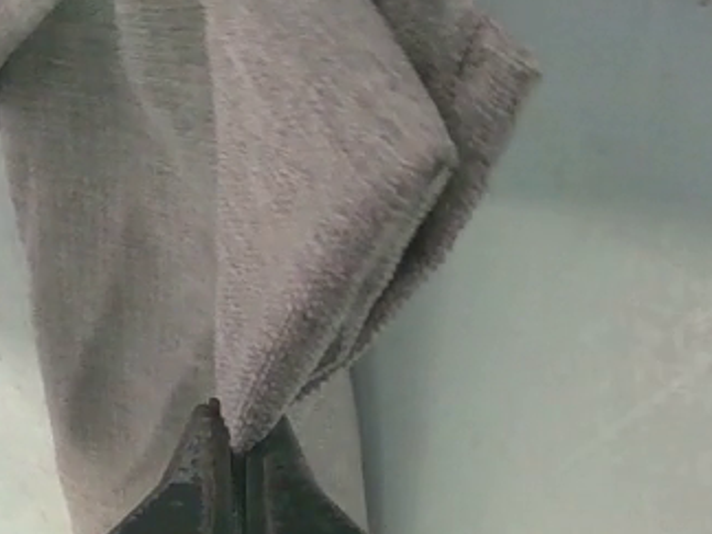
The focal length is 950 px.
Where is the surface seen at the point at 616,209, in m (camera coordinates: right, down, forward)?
(0.039, -0.009, 0.152)

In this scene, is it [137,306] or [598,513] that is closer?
[598,513]

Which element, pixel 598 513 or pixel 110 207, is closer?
pixel 598 513

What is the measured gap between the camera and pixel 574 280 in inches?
6.34

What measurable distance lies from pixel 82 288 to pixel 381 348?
77mm

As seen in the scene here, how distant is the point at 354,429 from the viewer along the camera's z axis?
20.6 centimetres

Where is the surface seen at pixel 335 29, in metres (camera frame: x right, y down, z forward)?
(-0.003, -0.030, 0.123)

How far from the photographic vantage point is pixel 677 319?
15.2 cm

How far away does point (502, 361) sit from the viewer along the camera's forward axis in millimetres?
178

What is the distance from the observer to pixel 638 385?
0.530 feet

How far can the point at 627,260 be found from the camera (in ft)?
0.504

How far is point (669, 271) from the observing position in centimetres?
15.0

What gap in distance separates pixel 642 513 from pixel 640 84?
0.252 feet

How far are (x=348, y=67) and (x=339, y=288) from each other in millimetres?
28

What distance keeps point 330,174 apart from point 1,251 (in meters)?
0.198

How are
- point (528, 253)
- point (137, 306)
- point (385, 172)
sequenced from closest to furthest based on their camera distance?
point (385, 172) < point (528, 253) < point (137, 306)

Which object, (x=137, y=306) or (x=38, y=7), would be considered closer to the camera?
(x=38, y=7)

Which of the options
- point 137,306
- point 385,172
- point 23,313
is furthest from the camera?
point 23,313

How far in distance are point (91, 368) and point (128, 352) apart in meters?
0.017

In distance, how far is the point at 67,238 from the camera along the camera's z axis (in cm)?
21.8

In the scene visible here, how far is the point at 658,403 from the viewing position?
0.160 m

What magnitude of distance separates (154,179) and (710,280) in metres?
0.108

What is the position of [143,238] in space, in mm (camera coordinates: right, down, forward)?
(-47, -6, 205)
